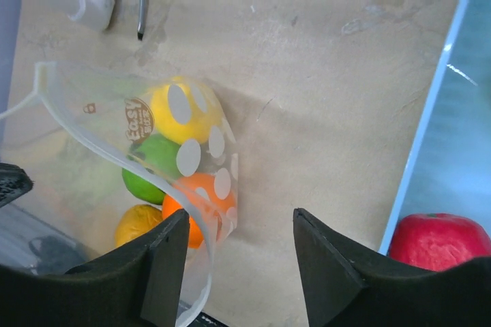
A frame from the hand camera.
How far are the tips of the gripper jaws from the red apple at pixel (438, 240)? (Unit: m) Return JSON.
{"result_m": 0.163}
